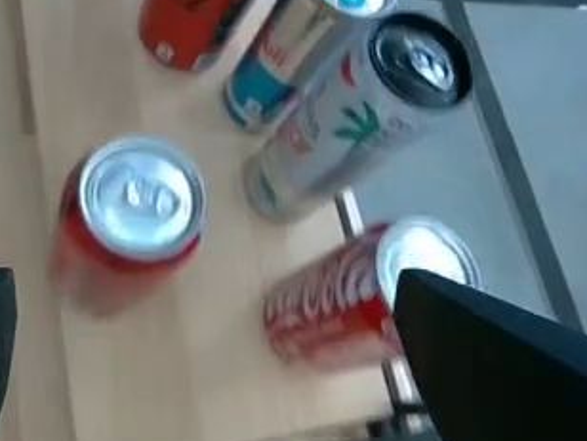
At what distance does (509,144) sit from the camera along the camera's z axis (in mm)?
1777

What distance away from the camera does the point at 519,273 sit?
163.4 cm

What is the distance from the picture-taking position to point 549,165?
180.9 centimetres

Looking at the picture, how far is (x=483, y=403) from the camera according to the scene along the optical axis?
92mm

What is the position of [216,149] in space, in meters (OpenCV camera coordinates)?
(-0.052, -0.047, 0.413)

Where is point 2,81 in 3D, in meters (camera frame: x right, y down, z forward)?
(-0.207, -0.100, 0.411)

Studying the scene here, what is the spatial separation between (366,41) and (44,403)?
0.274 meters

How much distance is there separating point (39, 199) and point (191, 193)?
183 millimetres

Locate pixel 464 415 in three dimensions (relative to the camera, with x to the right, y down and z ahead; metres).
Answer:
(0.023, 0.028, 0.096)

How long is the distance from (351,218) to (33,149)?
228 millimetres

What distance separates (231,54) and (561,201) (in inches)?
59.74

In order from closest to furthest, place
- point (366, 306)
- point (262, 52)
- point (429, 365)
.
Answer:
1. point (429, 365)
2. point (366, 306)
3. point (262, 52)

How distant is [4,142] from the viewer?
1.304 feet

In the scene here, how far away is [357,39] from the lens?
0.998 ft

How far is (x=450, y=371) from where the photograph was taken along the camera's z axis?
0.098 meters

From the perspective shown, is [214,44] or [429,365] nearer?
[429,365]

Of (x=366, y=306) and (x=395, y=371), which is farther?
(x=395, y=371)

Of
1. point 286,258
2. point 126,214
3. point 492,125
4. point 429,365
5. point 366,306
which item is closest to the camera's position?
point 429,365

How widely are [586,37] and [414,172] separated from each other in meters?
0.853

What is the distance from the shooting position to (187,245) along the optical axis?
259mm

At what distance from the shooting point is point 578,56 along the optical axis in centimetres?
201.7

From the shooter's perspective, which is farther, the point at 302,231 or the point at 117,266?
the point at 302,231

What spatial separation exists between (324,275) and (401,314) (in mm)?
205
